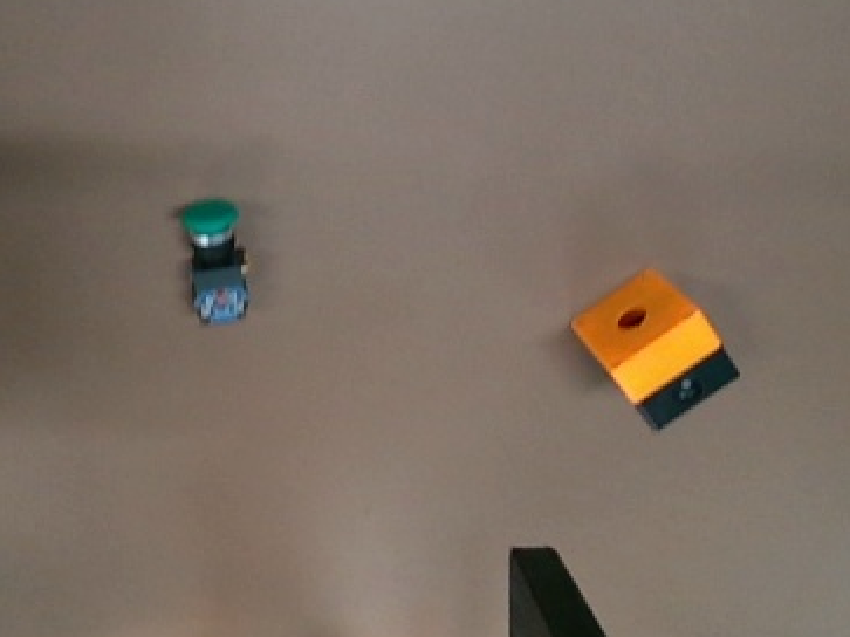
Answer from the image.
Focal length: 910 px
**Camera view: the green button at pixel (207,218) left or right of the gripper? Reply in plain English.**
The green button at pixel (207,218) is positioned to the gripper's left.

